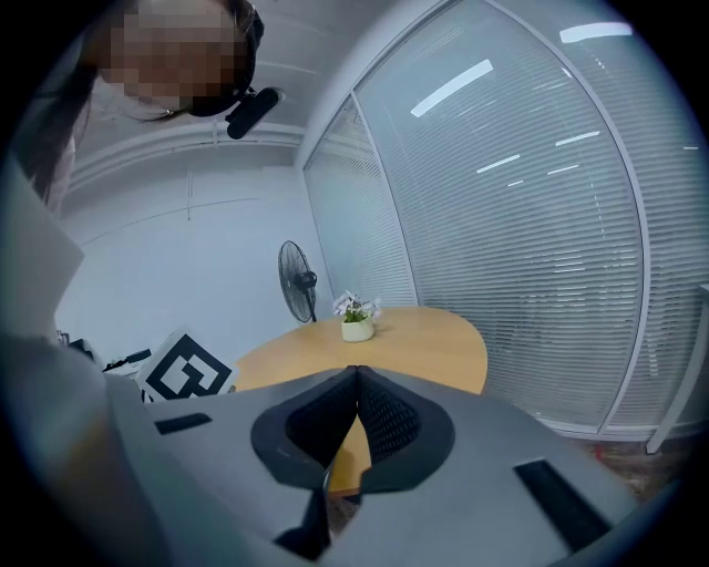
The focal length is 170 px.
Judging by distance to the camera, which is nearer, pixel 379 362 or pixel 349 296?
pixel 379 362

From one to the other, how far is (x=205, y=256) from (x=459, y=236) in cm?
216.4

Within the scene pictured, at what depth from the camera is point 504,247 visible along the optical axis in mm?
553

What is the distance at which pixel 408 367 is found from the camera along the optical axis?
1.278 feet

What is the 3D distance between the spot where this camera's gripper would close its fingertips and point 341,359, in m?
0.45

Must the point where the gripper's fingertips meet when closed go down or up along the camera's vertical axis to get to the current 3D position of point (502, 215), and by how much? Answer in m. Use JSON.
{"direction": "up", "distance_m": 0.331}

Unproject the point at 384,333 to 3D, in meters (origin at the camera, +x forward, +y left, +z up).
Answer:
(0.635, -0.106, -0.197)

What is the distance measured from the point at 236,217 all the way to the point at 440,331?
2.13 meters

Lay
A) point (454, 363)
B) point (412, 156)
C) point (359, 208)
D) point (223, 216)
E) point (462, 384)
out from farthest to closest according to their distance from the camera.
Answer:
point (223, 216) → point (359, 208) → point (412, 156) → point (454, 363) → point (462, 384)

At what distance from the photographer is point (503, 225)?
53.5cm

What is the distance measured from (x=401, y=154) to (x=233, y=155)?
2163 millimetres

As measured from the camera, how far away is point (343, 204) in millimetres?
1327

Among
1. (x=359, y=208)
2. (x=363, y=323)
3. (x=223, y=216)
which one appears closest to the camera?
(x=363, y=323)

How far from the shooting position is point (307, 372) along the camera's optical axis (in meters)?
0.47

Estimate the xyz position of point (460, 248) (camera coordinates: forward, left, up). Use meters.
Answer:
(0.716, -0.487, 0.167)

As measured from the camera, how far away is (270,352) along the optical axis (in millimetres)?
682

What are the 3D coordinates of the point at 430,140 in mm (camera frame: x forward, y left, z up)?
(650, -365, 725)

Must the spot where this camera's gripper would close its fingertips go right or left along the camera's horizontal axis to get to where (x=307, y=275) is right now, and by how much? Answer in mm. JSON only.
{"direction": "left", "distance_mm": 472}

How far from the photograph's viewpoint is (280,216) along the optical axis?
1.81 metres

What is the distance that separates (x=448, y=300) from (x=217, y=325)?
2028 millimetres

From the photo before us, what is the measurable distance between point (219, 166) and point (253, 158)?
0.44 meters

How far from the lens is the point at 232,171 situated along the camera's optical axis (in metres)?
1.52

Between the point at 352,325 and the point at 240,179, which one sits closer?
the point at 352,325

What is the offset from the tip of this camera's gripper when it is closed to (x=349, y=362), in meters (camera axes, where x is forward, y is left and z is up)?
(0.374, 0.018, -0.187)

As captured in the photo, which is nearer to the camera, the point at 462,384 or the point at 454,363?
the point at 462,384

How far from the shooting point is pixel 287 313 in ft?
5.82

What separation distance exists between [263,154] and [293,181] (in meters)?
0.60
